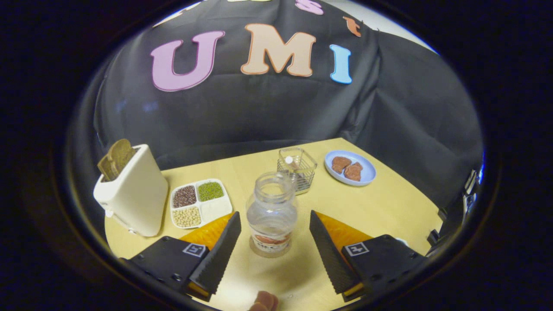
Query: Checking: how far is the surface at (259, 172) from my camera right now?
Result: I'd say 41.3 centimetres.
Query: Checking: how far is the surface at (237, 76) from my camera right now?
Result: I'd say 42.5 centimetres.
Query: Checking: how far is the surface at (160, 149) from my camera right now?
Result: I'd say 44.9 centimetres.
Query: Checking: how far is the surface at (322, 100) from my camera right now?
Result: I'd say 64.0 centimetres.
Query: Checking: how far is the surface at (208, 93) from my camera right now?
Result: I'd say 42.2 centimetres.
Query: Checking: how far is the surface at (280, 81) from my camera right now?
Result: I'd say 50.4 centimetres.
